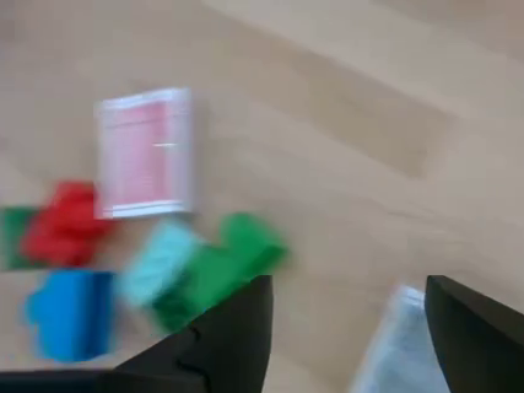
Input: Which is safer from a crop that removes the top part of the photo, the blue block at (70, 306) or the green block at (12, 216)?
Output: The blue block
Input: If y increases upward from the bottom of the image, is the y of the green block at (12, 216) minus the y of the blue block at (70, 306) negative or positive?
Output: Positive
